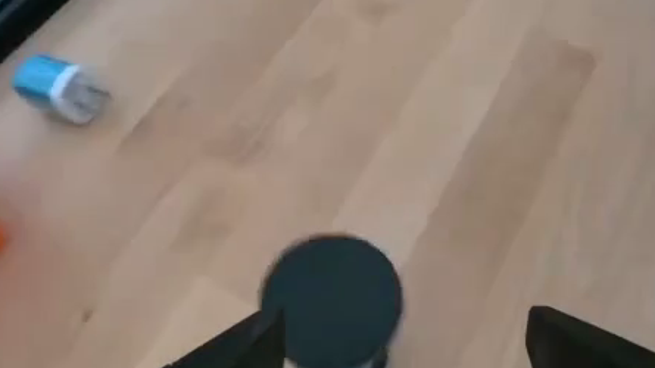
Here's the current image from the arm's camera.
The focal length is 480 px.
Measured from the camera, the black round disc at x=331, y=286 is 15.2 centimetres away.
To center on the black round disc at x=331, y=286, the arm must translate left.
